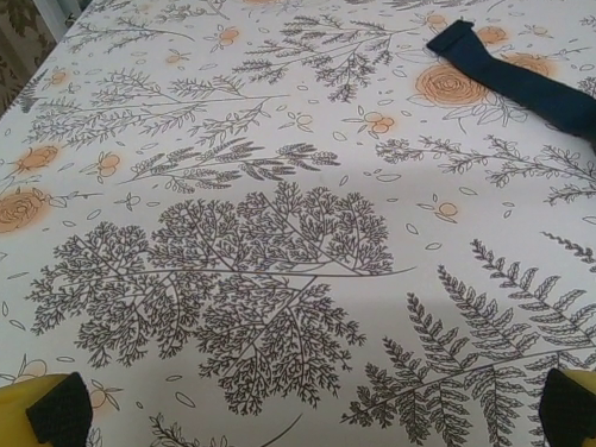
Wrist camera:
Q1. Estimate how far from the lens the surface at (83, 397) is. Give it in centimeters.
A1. about 9.4 centimeters

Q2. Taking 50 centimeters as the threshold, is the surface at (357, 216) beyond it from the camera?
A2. no

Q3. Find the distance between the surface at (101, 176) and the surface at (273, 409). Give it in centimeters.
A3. about 15.6 centimeters

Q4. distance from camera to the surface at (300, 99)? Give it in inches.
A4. about 10.4 inches

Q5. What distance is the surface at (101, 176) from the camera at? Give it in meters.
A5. about 0.244 meters

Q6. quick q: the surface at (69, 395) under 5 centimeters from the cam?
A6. no

